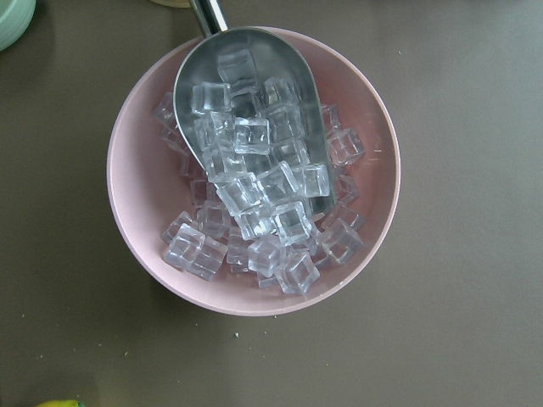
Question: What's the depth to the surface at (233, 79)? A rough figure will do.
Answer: ~282mm

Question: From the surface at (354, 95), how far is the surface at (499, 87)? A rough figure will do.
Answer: ~183mm

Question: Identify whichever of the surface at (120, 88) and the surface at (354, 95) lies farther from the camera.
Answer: The surface at (120, 88)

